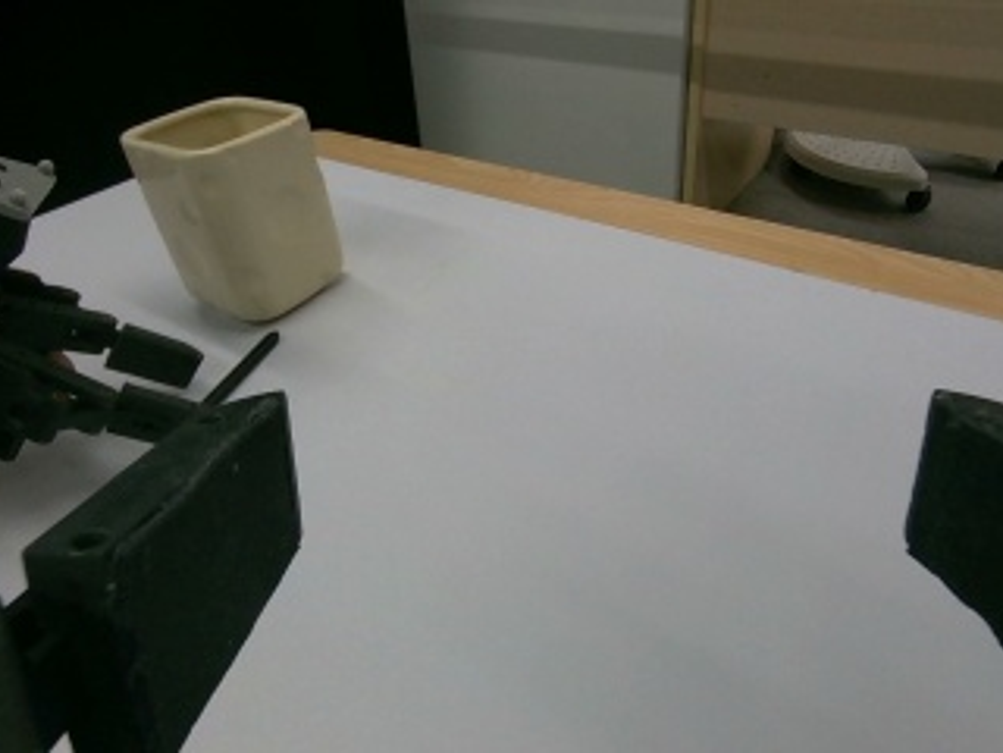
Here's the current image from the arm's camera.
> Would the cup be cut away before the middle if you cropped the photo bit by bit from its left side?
yes
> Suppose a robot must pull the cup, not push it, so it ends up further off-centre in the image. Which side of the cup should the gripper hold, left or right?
left
